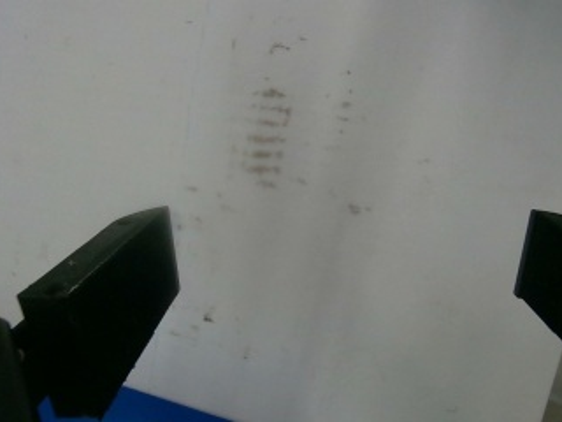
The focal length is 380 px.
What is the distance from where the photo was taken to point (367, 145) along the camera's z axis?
271 millimetres

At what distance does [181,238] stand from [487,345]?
24.2 centimetres

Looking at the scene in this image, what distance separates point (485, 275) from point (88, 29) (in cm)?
35.7

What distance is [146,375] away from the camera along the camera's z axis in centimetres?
32.4

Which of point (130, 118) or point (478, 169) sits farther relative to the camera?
point (130, 118)

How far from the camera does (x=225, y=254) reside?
0.985 feet

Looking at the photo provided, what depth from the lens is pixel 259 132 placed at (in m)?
0.288

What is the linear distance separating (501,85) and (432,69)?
1.86 inches

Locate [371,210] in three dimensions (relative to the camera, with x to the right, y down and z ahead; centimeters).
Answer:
(6.6, -0.1, 27.3)

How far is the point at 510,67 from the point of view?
24.7cm

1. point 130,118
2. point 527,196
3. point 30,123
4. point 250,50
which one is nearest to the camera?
point 527,196

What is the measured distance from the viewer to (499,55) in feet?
0.812

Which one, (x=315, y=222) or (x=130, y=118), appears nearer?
(x=315, y=222)

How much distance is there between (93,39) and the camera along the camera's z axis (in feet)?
1.027

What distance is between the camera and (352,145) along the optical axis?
0.895 feet

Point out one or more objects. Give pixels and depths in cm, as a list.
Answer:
- white sheet (425, 291): 26.9 cm

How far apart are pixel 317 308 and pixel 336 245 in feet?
0.166

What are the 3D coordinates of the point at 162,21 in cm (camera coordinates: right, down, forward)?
(-9.1, -14.5, 29.9)
